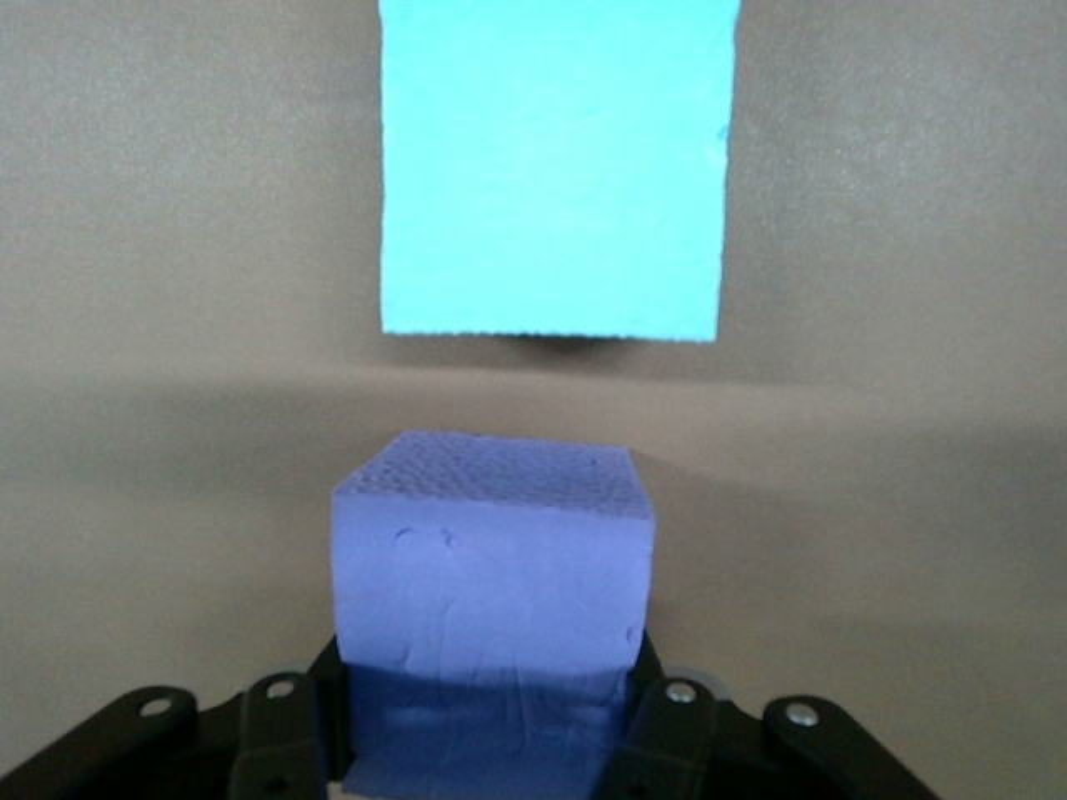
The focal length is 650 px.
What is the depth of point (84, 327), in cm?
17.7
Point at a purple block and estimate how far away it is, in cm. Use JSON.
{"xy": [492, 559], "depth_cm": 11.2}
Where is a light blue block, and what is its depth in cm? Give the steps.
Location: (557, 165)
Edge pixels: (382, 171), (726, 171)
Apparent size = 726 - 382 = 344 px
True size ≈ 5.7 cm
Distance from the camera = focal length * true size / apparent size = 650 * 5.7 / 344 = 10.8 cm
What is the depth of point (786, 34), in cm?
15.0
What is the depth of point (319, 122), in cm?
16.2
